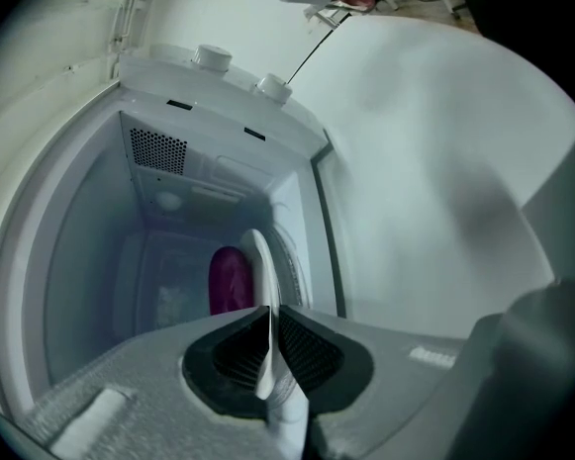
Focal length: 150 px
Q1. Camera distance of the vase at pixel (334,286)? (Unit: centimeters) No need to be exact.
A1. not in view

